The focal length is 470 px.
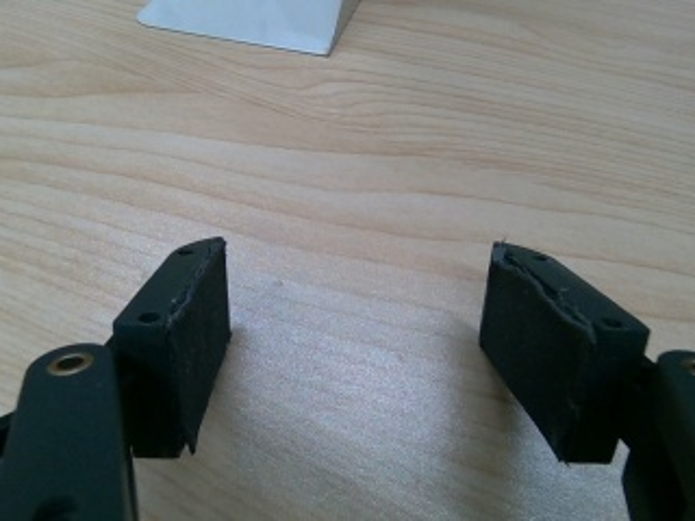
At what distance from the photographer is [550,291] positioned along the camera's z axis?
0.248 feet

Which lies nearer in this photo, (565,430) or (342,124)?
(565,430)

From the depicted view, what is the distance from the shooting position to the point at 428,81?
170mm

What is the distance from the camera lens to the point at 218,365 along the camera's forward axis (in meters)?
0.10

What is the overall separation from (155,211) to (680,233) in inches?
5.61

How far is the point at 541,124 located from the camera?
15.8 cm

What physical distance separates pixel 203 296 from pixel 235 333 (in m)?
0.03

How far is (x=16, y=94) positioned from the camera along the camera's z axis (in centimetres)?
15.4

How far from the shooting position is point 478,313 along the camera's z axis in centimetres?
11.3

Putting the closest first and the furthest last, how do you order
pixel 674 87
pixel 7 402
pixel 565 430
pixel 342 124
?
pixel 565 430 → pixel 7 402 → pixel 342 124 → pixel 674 87

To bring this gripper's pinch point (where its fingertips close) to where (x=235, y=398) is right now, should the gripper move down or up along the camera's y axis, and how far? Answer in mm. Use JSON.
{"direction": "down", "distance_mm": 22}

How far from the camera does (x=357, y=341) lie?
0.349ft

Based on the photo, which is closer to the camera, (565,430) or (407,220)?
(565,430)

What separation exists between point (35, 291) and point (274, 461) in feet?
0.23

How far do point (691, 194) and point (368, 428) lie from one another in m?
0.12

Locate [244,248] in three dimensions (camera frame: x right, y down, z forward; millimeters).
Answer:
(-27, -3, 120)

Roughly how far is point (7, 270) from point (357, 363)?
8.9cm

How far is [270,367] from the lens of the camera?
3.98 inches

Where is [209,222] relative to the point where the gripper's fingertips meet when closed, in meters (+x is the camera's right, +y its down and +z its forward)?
(-0.039, -0.017, 0.012)

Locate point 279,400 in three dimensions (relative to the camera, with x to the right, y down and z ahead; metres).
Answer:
(-0.014, 0.029, 0.097)

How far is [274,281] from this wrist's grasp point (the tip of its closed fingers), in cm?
2.0

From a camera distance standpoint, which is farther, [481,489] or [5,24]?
[5,24]

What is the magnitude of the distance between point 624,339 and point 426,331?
49mm

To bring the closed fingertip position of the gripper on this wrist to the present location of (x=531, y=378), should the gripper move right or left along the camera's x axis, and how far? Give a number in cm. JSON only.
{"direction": "right", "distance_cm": 2.8}

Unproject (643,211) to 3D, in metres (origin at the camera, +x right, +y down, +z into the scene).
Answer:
(0.083, -0.014, 0.137)

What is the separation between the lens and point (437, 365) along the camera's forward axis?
104 mm

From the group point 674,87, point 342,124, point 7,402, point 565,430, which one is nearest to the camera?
point 565,430
